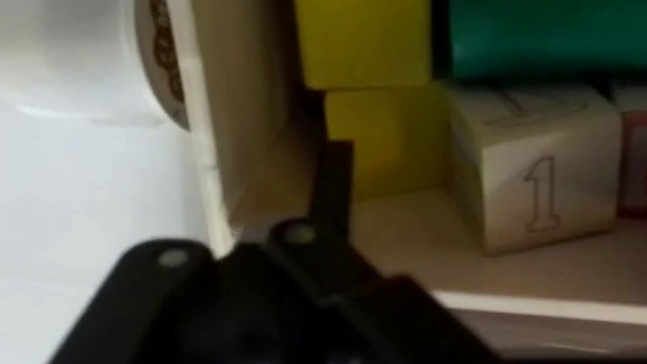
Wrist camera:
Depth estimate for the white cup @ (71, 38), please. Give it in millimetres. 175
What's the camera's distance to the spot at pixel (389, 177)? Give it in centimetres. 18.4
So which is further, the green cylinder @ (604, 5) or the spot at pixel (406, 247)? spot at pixel (406, 247)
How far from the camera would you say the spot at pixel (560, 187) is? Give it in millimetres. 158
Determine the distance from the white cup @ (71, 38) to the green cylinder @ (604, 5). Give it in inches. 4.6
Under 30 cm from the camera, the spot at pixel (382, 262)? yes
